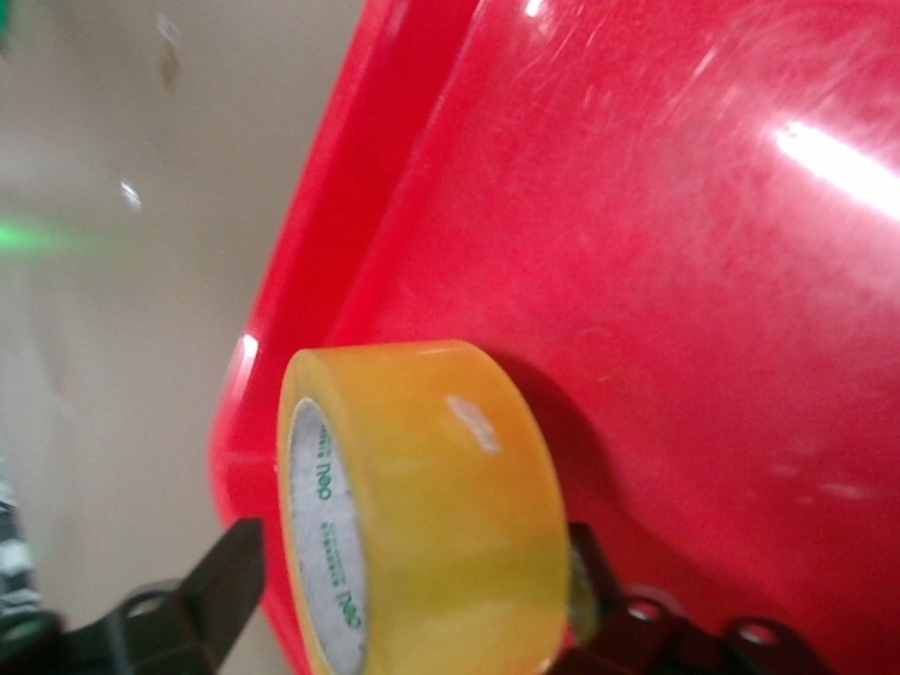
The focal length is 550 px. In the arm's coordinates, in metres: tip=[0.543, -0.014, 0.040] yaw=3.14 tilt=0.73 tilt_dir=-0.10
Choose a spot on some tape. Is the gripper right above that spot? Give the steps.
Tape: pixel (436, 494)
Where the gripper would land: (500, 500)
Gap right in the image ~ 0.032 m, ignoring height (the point only appears left of the landing spot because of the viewpoint)
Gap up in the image ~ 0.027 m
Image right, in the arm's axes = (cos(yaw), sin(yaw)) = (cos(3.14), sin(3.14)) = (-1.000, 0.002)
Image up, in the arm's axes = (-sin(yaw), cos(yaw)) = (-0.002, -1.000)
Move = gap right * image right + gap up * image up = 0.032 * (-1.000, 0.002) + 0.027 * (-0.002, -1.000) = (-0.032, -0.027) m
New position = tip + move = (0.543, -0.014) + (-0.032, -0.027) = (0.511, -0.041) m
Distance to move = sqrt((-0.032)**2 + (-0.027)**2) = 0.042 m
Lined up (within 0.02 m)? 0.042 >= 0.02, so no
